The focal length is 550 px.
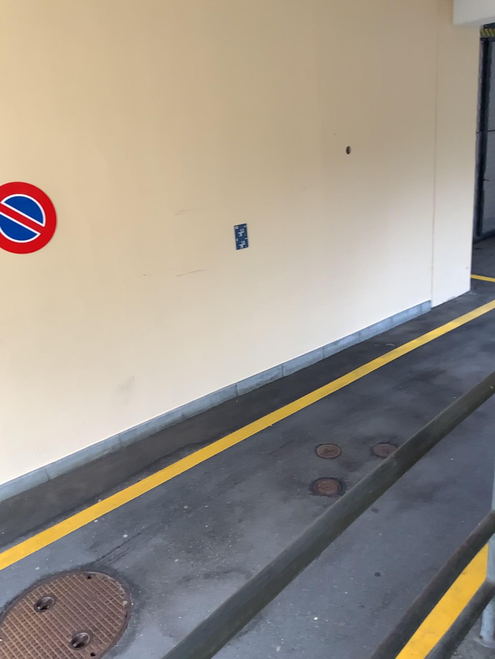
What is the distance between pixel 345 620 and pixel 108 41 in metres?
4.04

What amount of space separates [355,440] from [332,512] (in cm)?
372

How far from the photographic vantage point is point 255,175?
196 inches

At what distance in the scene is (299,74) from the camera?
499cm

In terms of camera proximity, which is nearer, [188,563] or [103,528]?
[188,563]

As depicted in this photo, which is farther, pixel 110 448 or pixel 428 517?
pixel 110 448

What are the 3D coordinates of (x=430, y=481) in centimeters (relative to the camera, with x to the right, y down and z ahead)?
(129, 112, 383)

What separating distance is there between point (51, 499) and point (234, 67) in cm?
381

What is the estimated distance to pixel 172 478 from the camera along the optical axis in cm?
422

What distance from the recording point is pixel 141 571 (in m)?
3.31

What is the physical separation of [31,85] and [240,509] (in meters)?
3.24

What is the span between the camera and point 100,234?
4.23m

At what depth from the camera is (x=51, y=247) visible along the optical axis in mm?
4012

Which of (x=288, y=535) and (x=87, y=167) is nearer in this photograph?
(x=288, y=535)

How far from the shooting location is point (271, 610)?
293cm

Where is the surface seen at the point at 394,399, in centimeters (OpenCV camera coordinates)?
(135, 70, 498)

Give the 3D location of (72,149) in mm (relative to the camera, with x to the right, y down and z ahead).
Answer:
(-1262, -1255, 3951)

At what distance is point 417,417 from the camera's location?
457 cm

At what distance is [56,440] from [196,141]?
2705 millimetres

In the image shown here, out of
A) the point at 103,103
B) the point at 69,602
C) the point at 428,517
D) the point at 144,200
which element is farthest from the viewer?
the point at 144,200

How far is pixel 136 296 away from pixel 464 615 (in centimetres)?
351

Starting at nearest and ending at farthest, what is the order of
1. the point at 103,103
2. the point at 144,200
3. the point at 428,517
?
the point at 428,517 < the point at 103,103 < the point at 144,200

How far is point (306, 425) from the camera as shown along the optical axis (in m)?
4.82
